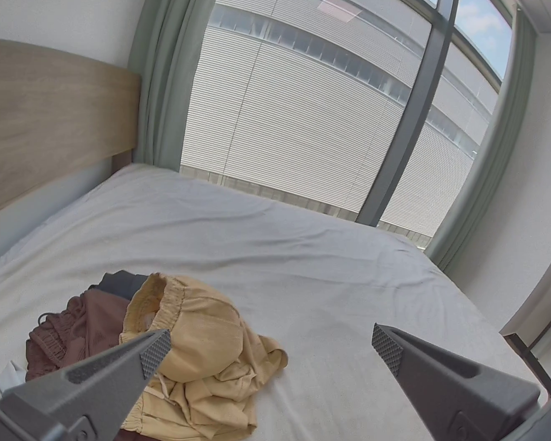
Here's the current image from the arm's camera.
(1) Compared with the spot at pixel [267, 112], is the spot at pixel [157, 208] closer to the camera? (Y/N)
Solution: Y
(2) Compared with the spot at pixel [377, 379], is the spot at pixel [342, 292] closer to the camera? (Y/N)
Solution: N
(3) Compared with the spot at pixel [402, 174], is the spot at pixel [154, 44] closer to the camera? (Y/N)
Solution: Y
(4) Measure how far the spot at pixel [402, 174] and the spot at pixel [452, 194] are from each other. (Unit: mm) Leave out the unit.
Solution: 681
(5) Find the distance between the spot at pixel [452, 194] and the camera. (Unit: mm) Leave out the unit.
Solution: 1556
